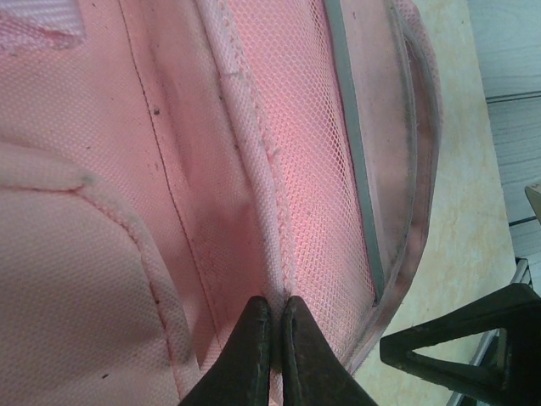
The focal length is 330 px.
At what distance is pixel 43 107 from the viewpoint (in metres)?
0.094

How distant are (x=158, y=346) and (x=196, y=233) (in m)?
0.039

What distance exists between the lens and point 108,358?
0.297 feet

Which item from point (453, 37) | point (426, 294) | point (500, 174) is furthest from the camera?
point (500, 174)

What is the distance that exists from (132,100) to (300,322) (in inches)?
3.62

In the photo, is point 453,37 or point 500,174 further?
point 500,174

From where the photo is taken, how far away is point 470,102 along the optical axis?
0.471m

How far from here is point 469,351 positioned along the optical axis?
405 millimetres

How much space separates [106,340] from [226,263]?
43 mm

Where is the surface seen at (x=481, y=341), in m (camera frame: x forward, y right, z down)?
(0.435, 0.278, 0.182)

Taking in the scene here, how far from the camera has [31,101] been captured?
93mm

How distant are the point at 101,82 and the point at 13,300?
0.228ft

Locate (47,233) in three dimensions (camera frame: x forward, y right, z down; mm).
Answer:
(83, -56, 8)

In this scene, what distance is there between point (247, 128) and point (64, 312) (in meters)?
0.072

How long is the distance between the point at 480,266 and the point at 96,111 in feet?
1.638

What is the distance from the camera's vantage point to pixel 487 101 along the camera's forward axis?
21.38 inches

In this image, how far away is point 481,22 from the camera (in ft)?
1.670

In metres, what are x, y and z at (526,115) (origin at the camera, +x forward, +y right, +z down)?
(0.526, 0.407, -0.140)

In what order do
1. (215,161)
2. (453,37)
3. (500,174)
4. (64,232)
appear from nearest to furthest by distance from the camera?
(64,232), (215,161), (453,37), (500,174)

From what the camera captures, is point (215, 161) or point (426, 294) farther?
point (426, 294)

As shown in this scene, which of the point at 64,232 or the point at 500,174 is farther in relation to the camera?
the point at 500,174

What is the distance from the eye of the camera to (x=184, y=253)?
0.395ft

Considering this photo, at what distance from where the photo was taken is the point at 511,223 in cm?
59.4
